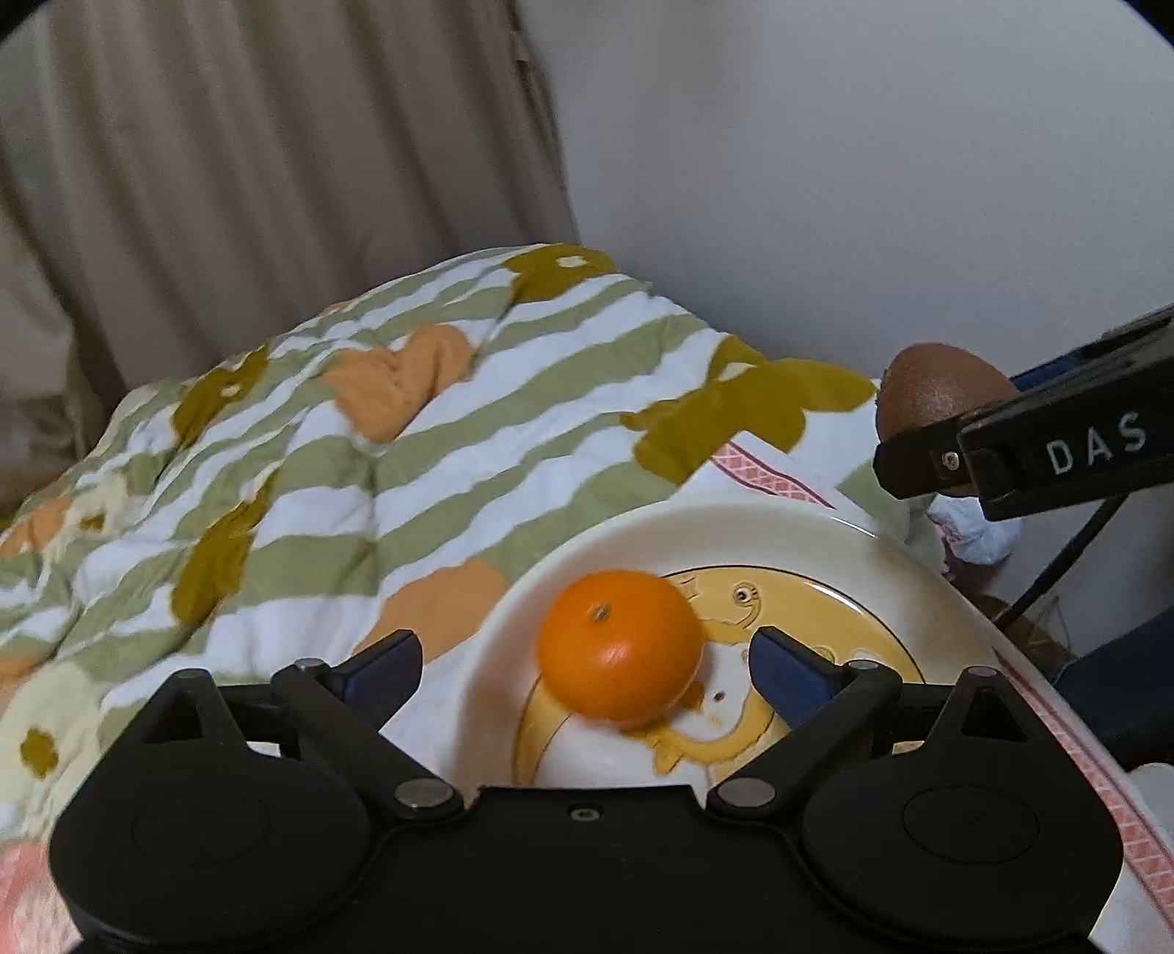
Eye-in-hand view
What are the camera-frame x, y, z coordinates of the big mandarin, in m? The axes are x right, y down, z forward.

(0.012, 0.043, 0.177)

